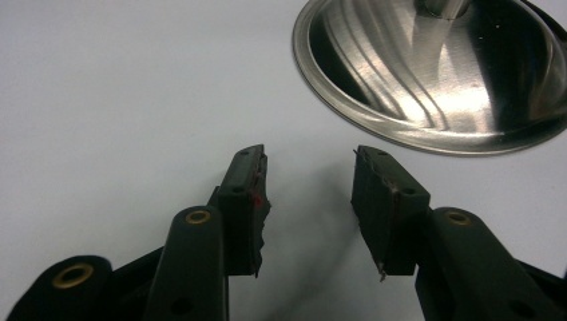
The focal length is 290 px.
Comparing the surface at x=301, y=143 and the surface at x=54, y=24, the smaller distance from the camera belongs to the surface at x=301, y=143.
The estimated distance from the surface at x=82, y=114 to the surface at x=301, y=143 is 10.5cm.
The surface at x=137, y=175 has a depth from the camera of 11.9cm.
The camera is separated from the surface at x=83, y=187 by 11.7cm.
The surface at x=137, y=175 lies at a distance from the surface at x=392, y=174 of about 10.0cm.
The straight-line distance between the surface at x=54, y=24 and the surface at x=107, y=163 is 11.8cm.
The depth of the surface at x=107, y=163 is 12.3cm.
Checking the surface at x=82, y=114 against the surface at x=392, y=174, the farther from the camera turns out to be the surface at x=82, y=114.
